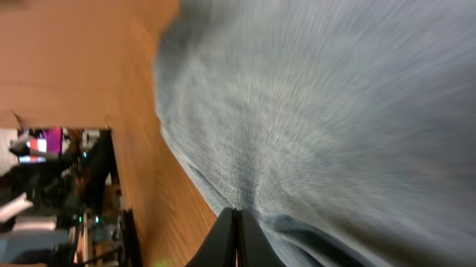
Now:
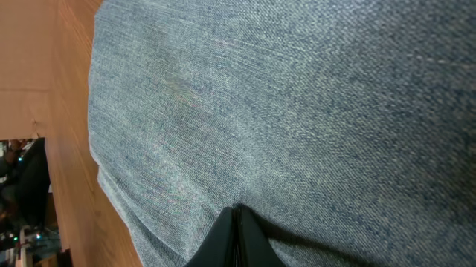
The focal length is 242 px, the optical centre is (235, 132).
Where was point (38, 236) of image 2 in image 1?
[96, 219]
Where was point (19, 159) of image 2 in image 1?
[84, 155]
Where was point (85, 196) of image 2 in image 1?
[148, 162]
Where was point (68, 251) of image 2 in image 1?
[131, 210]
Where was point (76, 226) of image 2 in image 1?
[138, 188]
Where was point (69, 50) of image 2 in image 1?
[139, 57]
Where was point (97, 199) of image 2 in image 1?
[157, 161]
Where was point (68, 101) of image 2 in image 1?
[136, 94]
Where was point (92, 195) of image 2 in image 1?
[153, 159]
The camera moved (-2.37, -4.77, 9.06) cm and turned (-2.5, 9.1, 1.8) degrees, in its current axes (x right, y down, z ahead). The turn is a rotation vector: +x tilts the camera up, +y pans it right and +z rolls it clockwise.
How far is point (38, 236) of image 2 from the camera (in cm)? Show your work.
Same point in image 1: (96, 219)
Lens distortion: small
Corrected for the turn = (96, 219) rotated by (2.5, -9.1, -1.8) degrees = (45, 222)
Disparity in y = 222 - 236 = -14 px
Pixels from centre = 222 - 132 = 90 px
Depth = (focal length × move down - pixels from centre × move ahead) / disparity = (242 × (-4.77) - 90 × 9.06) / (-14) = (-1154.34 - 815.4) / (-14) = -1969.74 / (-14) = 140.7 cm
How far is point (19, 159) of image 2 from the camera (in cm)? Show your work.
Same point in image 1: (84, 155)
Lens distortion: small
Corrected for the turn = (84, 155) rotated by (2.5, -9.1, -1.8) degrees = (26, 153)
Disparity in x = 26 - 19 = 7 px, too small to triangulate
Depth by eye ≈ 156.1 cm
